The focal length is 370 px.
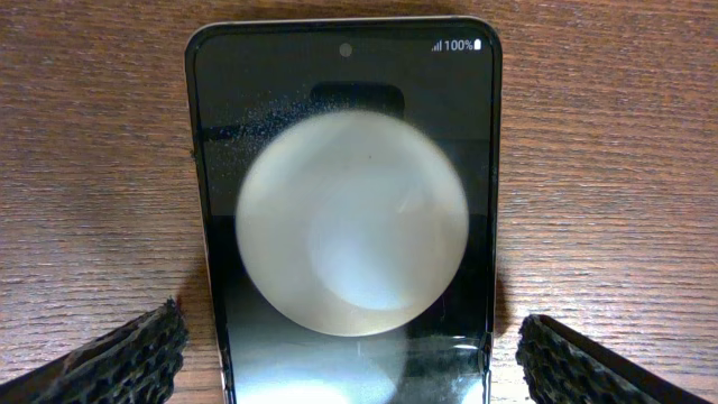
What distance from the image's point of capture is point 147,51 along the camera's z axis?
0.086 m

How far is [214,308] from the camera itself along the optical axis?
0.296ft

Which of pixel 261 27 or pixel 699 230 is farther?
pixel 699 230

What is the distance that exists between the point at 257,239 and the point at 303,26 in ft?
0.164

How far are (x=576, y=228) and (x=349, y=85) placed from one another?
2.89 inches

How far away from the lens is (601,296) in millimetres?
105

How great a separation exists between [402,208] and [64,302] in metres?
0.092

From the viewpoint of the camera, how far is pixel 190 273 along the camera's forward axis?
0.096 metres

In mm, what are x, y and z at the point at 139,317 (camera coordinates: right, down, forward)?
(-54, 28, 89)

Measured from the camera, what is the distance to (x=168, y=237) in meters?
0.094

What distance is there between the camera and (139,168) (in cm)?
9.1

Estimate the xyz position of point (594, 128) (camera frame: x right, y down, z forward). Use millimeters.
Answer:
(63, -20, 97)

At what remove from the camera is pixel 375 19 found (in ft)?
0.267

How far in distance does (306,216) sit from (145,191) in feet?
0.139

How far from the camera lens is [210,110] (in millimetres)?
82

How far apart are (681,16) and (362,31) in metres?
0.084

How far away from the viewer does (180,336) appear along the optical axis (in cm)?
9.4

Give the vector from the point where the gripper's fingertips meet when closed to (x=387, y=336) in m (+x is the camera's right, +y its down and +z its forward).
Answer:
(0.008, 0.001, -0.001)

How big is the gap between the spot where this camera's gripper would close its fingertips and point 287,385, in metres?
0.023

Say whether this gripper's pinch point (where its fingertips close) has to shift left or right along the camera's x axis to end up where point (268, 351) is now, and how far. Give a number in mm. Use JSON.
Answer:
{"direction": "left", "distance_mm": 22}

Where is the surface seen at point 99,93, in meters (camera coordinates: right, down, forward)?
(-0.063, -0.026, 0.087)

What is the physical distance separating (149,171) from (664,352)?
0.156 metres

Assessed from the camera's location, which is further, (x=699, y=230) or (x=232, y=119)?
(x=699, y=230)
